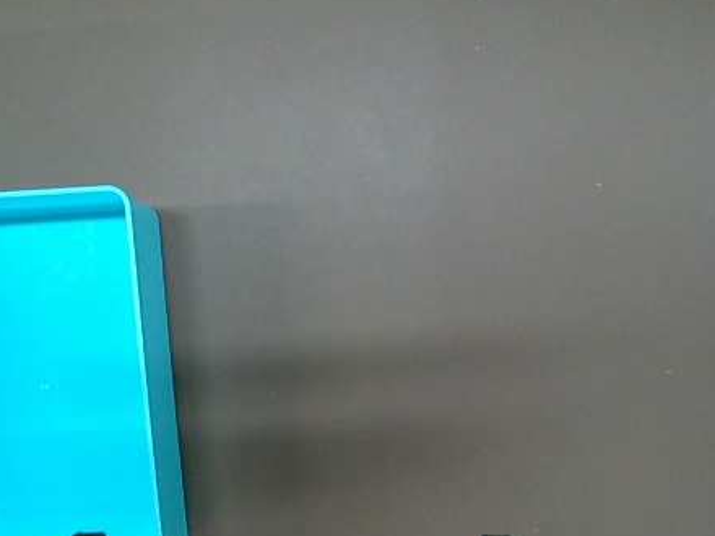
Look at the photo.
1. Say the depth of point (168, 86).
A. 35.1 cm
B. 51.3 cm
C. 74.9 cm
B
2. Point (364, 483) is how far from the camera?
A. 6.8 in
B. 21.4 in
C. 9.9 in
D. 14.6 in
B
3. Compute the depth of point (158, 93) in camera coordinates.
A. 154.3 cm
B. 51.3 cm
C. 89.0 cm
B
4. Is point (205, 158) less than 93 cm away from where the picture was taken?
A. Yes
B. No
A
